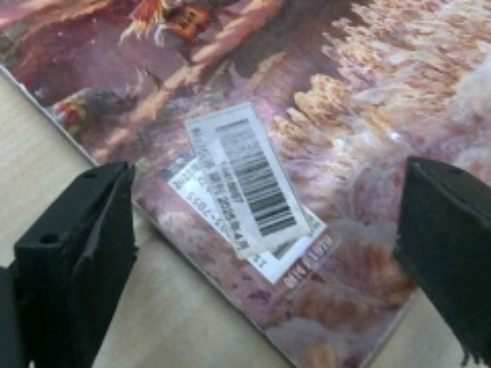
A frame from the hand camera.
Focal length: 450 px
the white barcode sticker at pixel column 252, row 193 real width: 1.9 cm
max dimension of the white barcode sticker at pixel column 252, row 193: 3.9 cm
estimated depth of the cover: 14.0 cm
